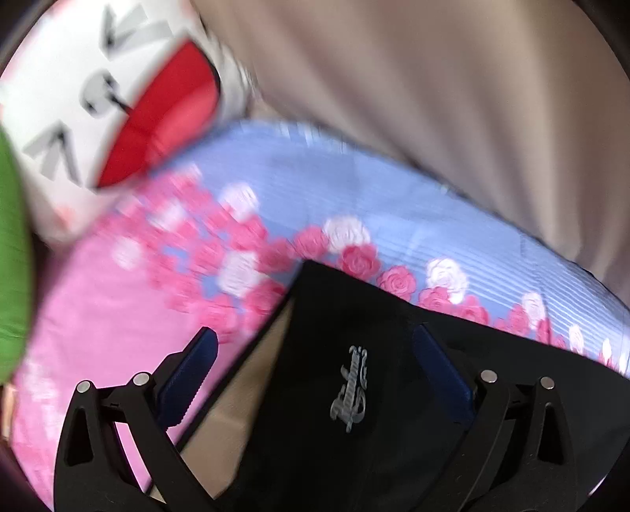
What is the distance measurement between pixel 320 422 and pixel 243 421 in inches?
1.88

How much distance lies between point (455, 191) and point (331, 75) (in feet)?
0.540

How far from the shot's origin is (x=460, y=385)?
0.201 ft

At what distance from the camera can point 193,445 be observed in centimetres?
10.8

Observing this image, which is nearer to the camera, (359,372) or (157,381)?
(157,381)

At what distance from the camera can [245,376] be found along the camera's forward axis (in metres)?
0.135

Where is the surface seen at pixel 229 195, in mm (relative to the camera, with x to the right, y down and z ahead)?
(-78, -58, 210)

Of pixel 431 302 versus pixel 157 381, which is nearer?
pixel 157 381

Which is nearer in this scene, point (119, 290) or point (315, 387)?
point (315, 387)

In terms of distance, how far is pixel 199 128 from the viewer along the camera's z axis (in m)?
0.227

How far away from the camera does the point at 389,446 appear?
0.359 feet

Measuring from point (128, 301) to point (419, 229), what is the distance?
0.253m

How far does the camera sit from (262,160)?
0.762ft

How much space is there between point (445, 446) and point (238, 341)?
158 mm

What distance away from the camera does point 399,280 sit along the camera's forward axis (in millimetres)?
169

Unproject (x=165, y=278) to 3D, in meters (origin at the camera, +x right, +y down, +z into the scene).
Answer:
(-0.120, 0.016, 0.169)

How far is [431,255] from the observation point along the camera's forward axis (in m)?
0.179

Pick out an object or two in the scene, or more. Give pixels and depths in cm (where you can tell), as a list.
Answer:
- small silver script logo (352, 388): 12.7 cm
- rose-print sheet (99, 315)
- black pants (394, 394): 12.5 cm
